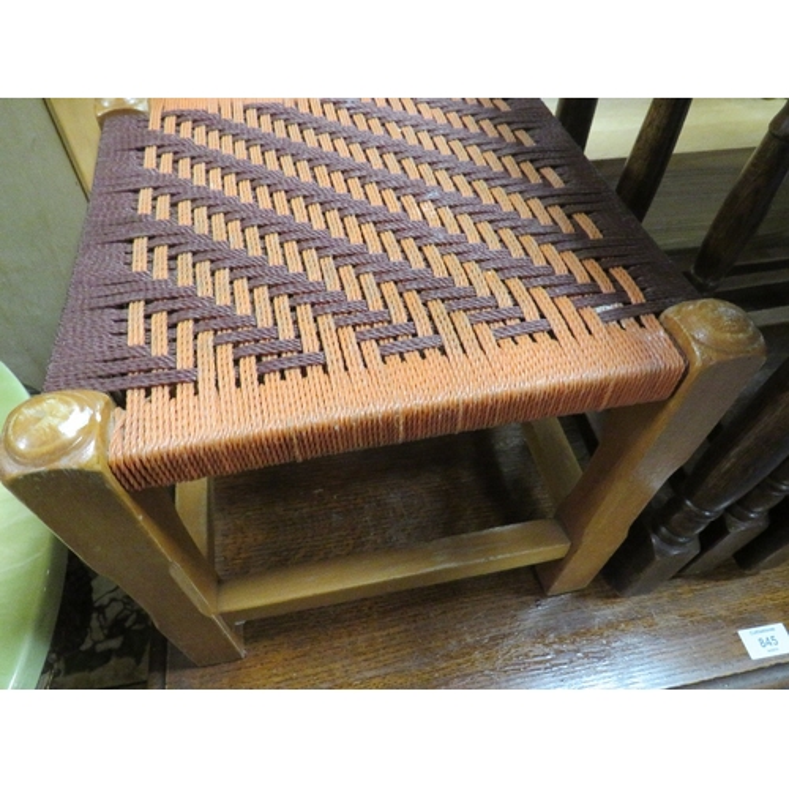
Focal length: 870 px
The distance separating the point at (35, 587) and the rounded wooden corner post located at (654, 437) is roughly 421 millimeters.
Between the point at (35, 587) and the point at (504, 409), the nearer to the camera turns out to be the point at (504, 409).
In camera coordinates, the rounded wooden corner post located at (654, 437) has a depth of 518 millimeters.
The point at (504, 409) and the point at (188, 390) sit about 169 millimeters from each other.
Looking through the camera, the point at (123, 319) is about 484 millimeters away.
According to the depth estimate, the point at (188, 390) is 455 millimeters from the camera.
